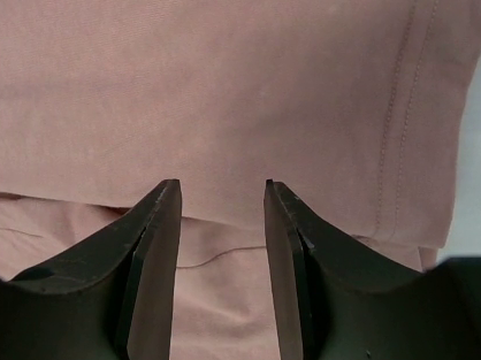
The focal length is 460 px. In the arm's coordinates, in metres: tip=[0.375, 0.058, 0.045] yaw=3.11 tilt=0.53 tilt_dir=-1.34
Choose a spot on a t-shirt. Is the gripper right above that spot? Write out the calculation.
T-shirt: pixel (201, 48)
Spot straight below the gripper: (236, 146)
Error right in the image ≈ -0.014 m
Error up in the image ≈ 0.040 m
Image right, in the arm's axes = (cos(yaw), sin(yaw)) = (cos(3.11), sin(3.11)) = (-1.000, 0.032)
Image up, in the arm's axes = (-sin(yaw), cos(yaw)) = (-0.032, -1.000)
Move = error right * image right + error up * image up = -0.014 * (-1.000, 0.032) + 0.040 * (-0.032, -1.000) = (0.013, -0.040) m
New position = tip + move = (0.375, 0.058) + (0.013, -0.040) = (0.388, 0.018) m
Distance to move = sqrt(0.013^2 + (-0.040)^2) = 0.042 m
Lined up (within 0.02 m)? 0.042 >= 0.02, so no
